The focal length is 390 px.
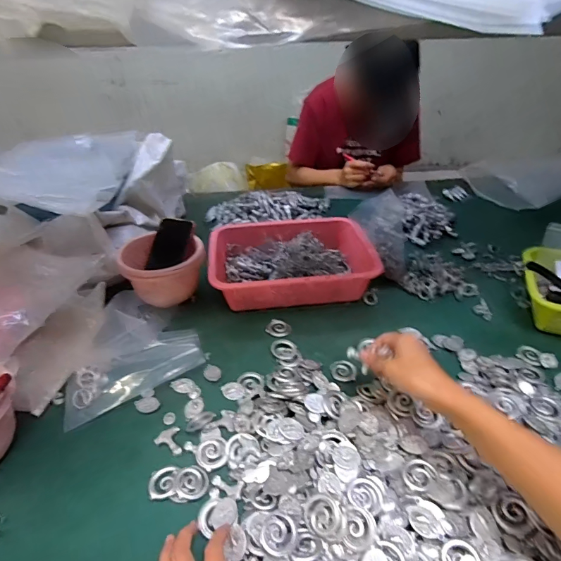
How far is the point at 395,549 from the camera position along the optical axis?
0.39m

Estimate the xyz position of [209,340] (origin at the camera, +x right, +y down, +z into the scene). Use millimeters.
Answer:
(-117, 98, 651)

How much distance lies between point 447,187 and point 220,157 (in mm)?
1232

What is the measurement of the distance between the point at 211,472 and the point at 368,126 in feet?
3.85

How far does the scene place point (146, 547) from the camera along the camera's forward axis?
0.40 meters

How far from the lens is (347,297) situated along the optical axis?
0.69 meters

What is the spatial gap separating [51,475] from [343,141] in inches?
44.62

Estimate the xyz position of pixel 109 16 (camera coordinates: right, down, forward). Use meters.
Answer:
(-0.122, -0.188, 0.282)

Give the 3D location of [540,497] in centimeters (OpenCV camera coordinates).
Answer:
(21.7, 18.1, 32.9)

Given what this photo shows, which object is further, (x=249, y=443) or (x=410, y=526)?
(x=249, y=443)

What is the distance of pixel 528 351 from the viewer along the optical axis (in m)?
0.61

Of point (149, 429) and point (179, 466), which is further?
point (149, 429)

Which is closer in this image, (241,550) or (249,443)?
(241,550)

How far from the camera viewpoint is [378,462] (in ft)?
1.52

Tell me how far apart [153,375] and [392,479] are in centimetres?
33.2

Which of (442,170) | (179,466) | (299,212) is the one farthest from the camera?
(442,170)

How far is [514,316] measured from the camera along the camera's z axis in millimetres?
692

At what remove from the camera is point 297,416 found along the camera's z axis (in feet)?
1.67

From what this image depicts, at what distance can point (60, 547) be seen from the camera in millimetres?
396

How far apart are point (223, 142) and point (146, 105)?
399 mm

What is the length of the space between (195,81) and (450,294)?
5.362 ft

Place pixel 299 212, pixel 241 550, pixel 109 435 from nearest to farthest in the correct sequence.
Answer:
pixel 241 550 → pixel 109 435 → pixel 299 212

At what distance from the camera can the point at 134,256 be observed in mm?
726
